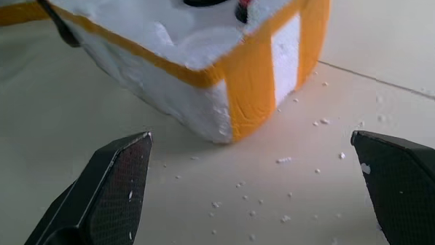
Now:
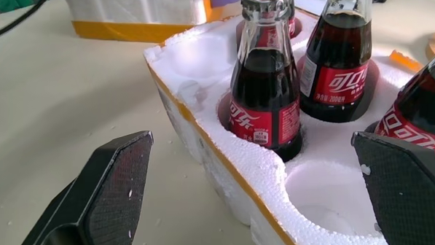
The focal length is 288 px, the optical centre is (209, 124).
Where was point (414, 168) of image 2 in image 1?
on the gripper
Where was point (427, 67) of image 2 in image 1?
out of view
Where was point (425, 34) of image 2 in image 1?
out of view
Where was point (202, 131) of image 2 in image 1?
[101, 31]
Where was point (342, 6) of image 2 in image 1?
out of view
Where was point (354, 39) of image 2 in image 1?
out of view
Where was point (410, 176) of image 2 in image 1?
on the gripper
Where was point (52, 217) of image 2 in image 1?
on the gripper
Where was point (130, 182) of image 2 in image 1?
on the gripper
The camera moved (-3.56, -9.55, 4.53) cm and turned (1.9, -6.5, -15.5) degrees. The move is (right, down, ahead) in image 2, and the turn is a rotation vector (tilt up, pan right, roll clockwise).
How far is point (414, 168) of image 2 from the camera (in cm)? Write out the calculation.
Match in image 1: it moves with the camera, so can't triangulate
Depth by eye: about 6.9 cm
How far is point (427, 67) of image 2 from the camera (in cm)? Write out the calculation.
Match in image 1: out of view, so can't triangulate
Depth by eye: about 16.9 cm
